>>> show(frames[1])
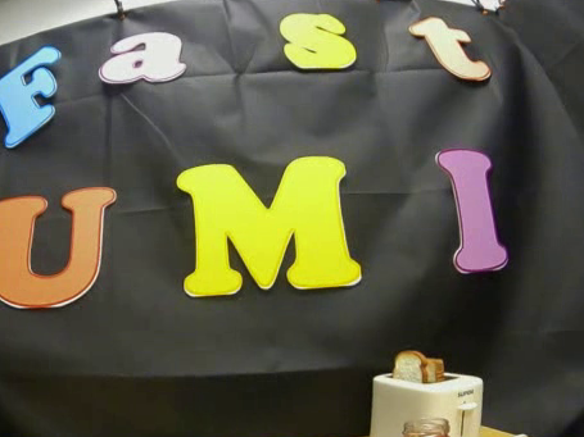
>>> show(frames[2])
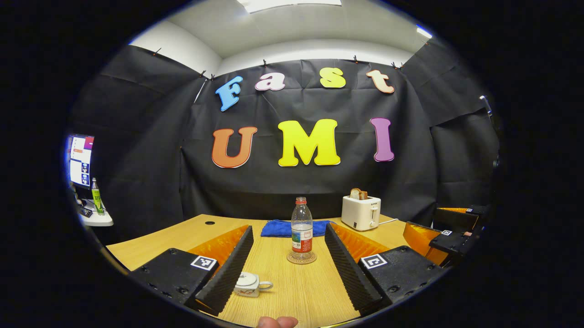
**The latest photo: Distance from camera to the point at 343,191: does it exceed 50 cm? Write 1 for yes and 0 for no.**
1

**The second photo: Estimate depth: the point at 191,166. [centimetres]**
76.7 cm

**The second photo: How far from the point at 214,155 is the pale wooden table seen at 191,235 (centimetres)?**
54.6 cm

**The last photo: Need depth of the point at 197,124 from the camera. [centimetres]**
82.1 cm

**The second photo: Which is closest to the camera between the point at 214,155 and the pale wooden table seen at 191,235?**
the pale wooden table seen at 191,235

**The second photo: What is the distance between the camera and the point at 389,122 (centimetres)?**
67.2 cm

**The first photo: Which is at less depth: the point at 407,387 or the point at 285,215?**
the point at 407,387

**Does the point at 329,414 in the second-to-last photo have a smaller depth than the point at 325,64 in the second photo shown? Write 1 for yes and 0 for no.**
1

